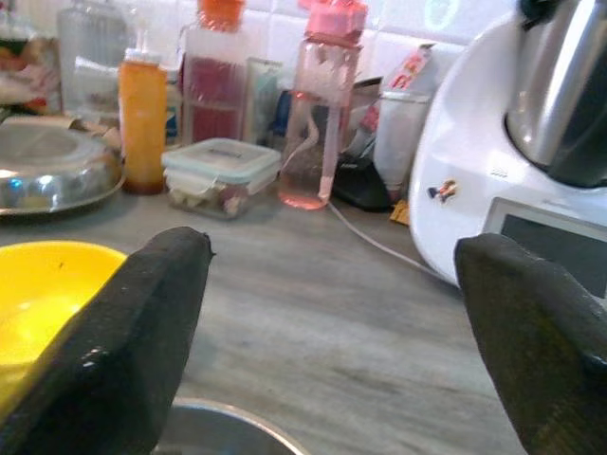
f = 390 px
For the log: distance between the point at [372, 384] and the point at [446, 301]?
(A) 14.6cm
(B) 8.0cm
(A)
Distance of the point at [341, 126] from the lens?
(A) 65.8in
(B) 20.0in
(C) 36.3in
(B)
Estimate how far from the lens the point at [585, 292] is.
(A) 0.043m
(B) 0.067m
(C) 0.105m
(B)
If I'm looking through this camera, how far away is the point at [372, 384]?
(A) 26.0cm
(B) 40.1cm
(A)
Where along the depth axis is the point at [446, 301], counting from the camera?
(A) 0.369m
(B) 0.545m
(A)
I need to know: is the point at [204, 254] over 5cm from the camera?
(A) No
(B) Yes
(B)
